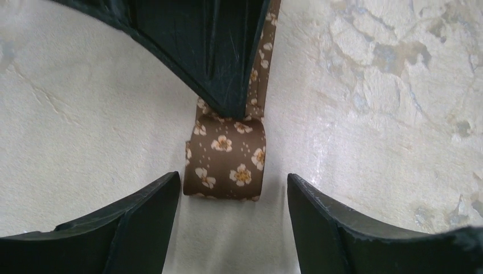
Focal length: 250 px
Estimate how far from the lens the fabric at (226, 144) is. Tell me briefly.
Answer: That's 12.6 centimetres.
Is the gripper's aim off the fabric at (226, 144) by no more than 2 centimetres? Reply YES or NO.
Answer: NO
